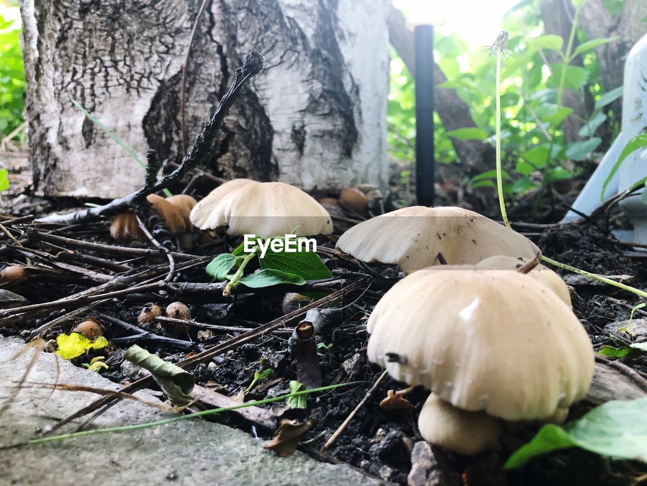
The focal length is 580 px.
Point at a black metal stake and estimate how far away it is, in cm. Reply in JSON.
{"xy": [424, 115], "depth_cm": 45.5}
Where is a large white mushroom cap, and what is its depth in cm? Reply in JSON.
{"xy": [483, 342], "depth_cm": 15.5}
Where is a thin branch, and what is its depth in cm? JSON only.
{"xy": [190, 157], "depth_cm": 28.8}
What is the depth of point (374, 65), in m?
0.44
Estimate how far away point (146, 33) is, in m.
0.36
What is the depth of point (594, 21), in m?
0.54
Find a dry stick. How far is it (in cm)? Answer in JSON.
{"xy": [212, 353], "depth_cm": 22.2}
